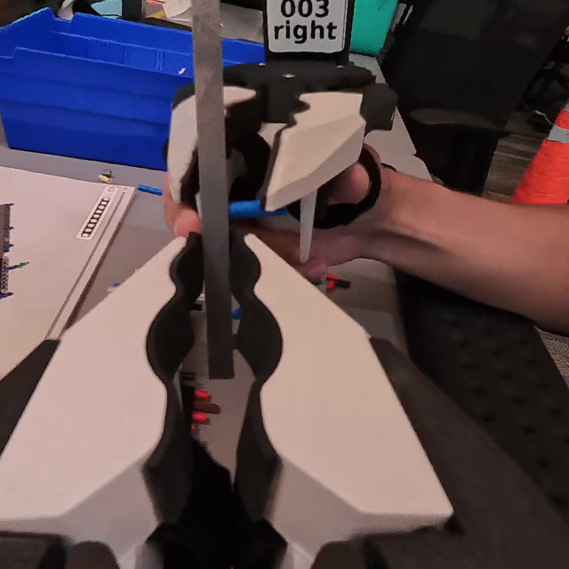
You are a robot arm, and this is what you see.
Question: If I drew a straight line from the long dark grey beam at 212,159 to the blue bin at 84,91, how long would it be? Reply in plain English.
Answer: approx 38.2 centimetres

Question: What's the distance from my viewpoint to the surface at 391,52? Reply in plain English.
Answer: I'd estimate 142.9 centimetres.

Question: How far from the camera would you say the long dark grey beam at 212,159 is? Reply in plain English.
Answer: 13.1 centimetres, roughly.

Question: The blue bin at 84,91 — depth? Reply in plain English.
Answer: About 43.8 centimetres from the camera.

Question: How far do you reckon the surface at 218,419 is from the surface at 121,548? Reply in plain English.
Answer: Straight line: 20.2 centimetres.

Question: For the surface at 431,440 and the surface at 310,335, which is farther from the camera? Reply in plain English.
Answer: The surface at 310,335, by depth.

